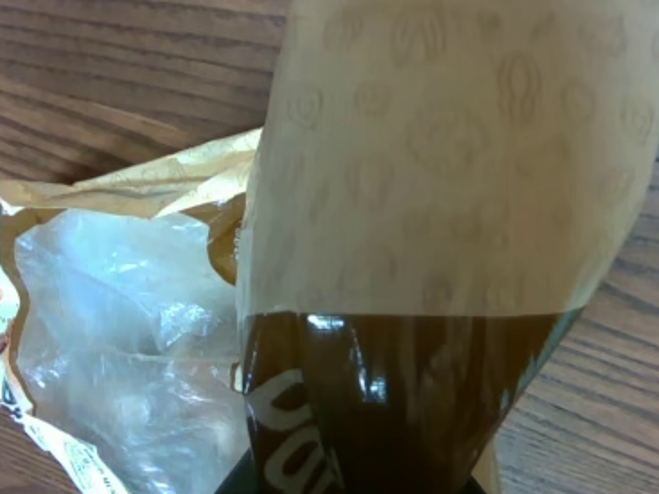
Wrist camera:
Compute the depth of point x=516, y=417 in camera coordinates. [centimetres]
18.0 cm
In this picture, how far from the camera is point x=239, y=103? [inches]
7.1 in
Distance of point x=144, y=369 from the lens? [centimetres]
18.7 cm
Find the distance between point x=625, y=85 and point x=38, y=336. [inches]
7.4 in
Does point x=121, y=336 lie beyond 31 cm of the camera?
no
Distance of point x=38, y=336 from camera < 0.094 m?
no
